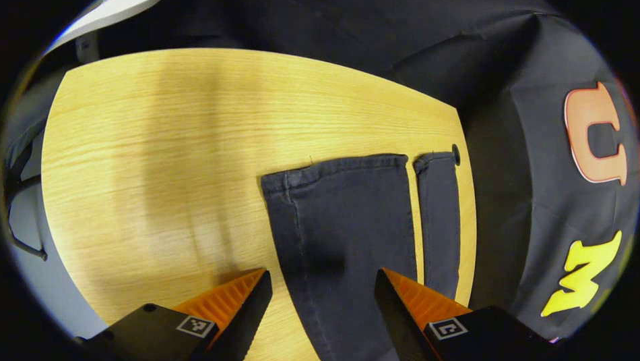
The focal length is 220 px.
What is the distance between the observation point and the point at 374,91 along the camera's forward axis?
242mm

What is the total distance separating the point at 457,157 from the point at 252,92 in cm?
43.7

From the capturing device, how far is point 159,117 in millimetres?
106

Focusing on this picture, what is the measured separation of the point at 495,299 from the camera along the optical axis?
0.437m

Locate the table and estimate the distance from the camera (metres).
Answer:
[170, 145], 0.111 metres

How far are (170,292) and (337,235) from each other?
142 mm

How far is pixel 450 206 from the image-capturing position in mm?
332

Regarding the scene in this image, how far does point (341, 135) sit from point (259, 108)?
0.082m

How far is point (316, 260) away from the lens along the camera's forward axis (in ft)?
0.525

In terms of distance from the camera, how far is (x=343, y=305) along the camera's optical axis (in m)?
0.170

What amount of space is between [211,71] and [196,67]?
1.4cm

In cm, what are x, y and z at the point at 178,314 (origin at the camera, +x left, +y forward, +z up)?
(6.3, 6.1, -6.5)

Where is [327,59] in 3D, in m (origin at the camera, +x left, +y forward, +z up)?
(-0.019, 0.552, 0.409)

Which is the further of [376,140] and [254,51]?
[376,140]

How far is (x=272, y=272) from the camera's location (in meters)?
0.142

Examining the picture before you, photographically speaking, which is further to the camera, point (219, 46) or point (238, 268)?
point (219, 46)

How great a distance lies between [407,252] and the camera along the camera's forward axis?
0.238m

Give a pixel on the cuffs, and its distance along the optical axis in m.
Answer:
(440, 158), 0.318 m

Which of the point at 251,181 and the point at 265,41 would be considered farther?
the point at 265,41
